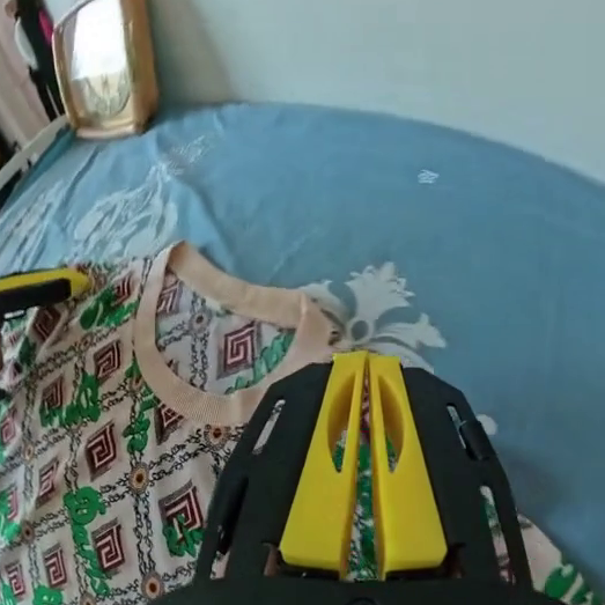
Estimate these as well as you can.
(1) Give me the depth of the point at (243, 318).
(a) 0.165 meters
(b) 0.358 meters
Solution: b
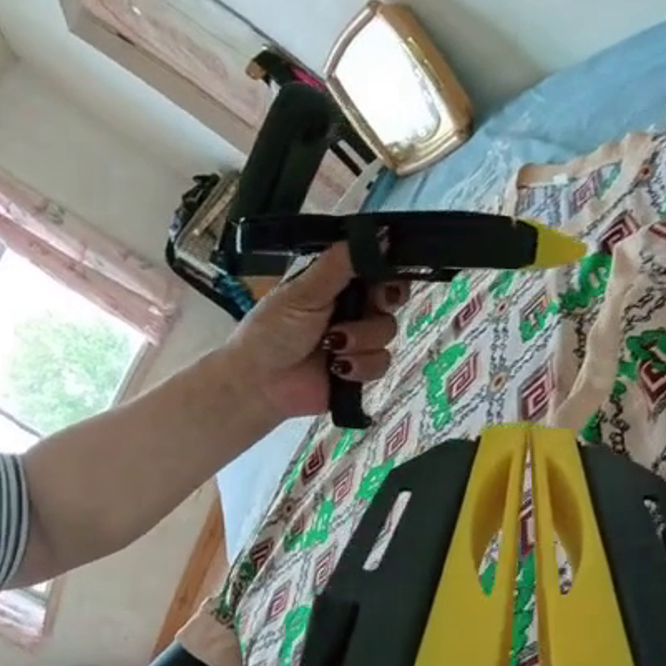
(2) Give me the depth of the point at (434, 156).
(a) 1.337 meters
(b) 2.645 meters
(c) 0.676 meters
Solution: a
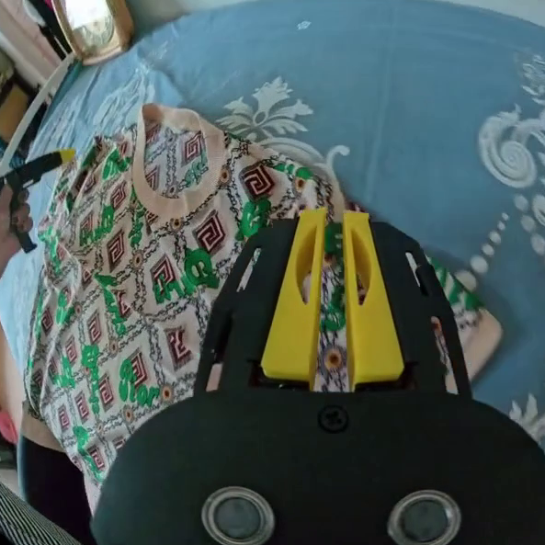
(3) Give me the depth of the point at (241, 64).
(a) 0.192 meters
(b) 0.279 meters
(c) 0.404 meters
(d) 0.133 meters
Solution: c
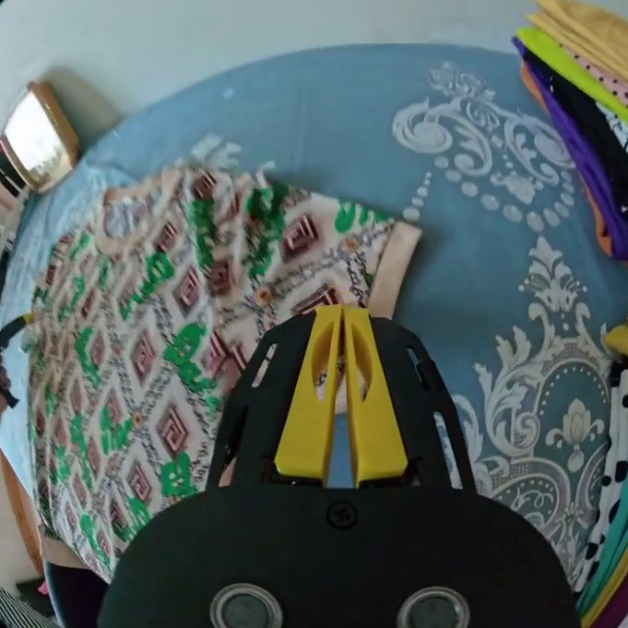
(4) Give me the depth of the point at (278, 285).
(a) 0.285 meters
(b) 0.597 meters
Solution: a
